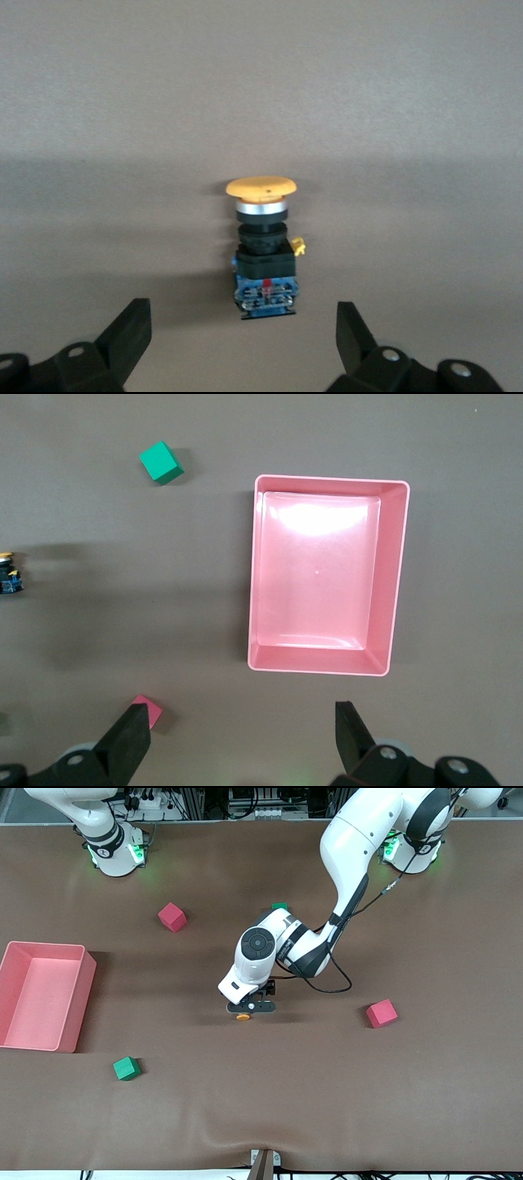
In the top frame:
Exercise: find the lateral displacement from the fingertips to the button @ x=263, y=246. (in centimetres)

Right 1.0 cm

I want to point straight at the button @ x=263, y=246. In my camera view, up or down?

Up

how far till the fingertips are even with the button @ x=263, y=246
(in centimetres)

0.9 cm

